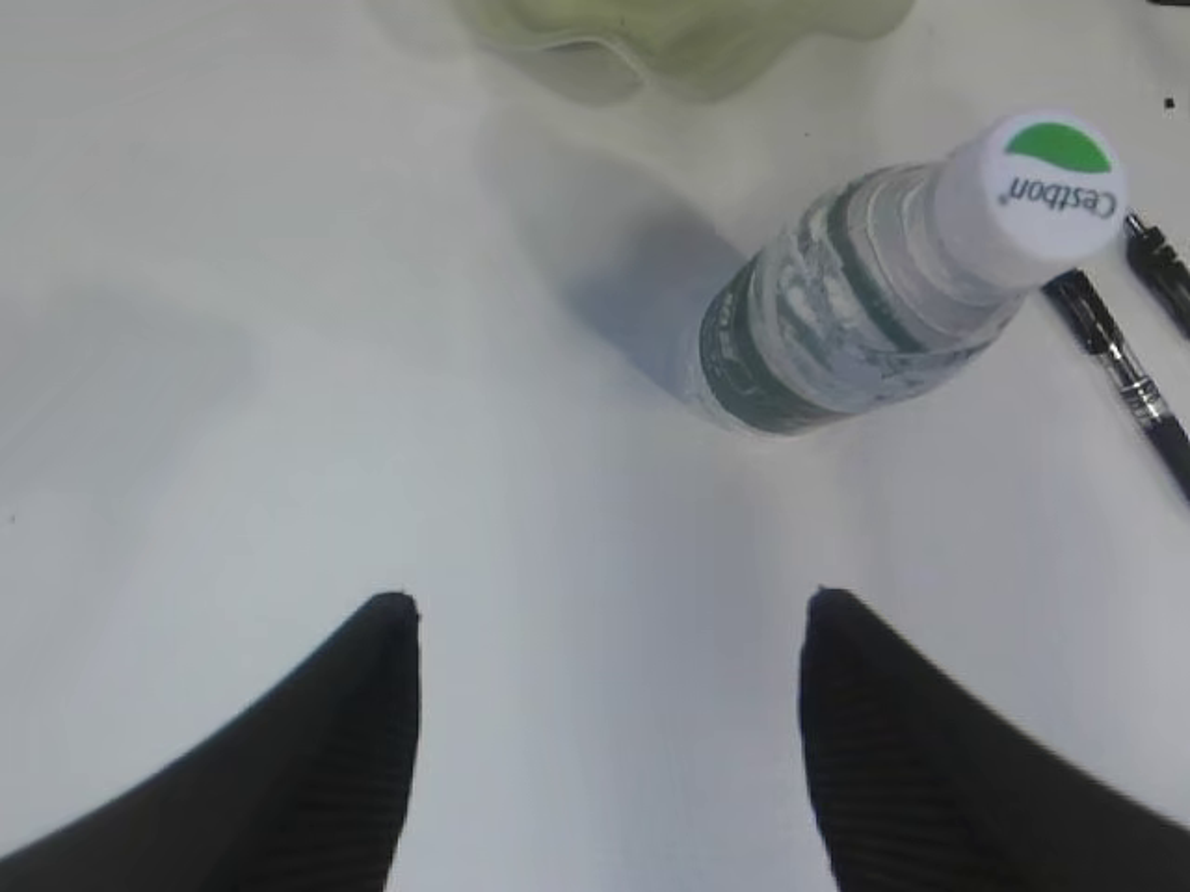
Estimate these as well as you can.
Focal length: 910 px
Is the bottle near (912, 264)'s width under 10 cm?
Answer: Yes.
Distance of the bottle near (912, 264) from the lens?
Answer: 19.4 cm.
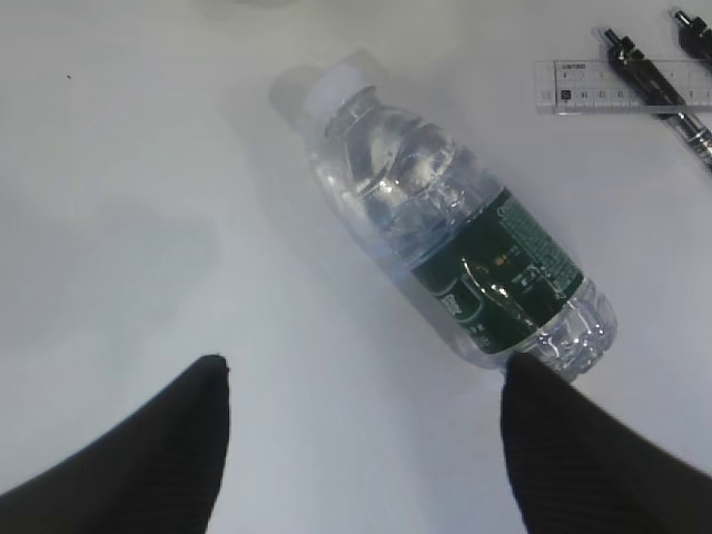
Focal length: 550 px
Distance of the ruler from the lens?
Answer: 29.7 cm.
